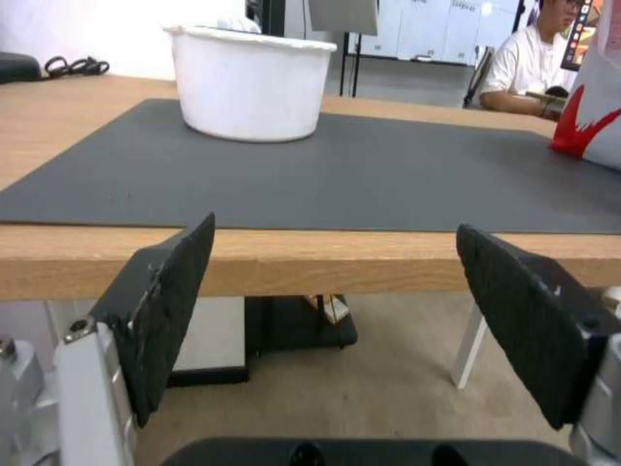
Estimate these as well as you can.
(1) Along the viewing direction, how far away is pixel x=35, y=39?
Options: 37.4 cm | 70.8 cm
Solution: 70.8 cm
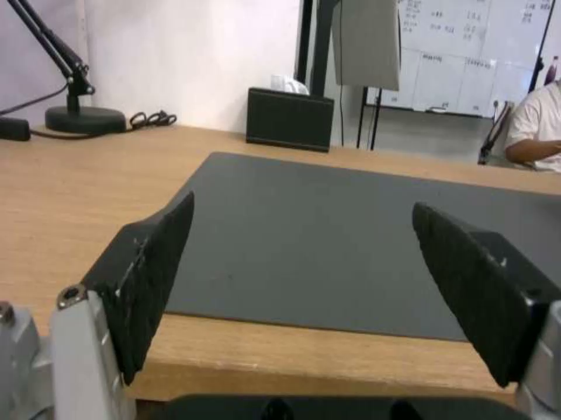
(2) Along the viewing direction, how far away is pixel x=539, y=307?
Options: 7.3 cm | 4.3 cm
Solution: 7.3 cm
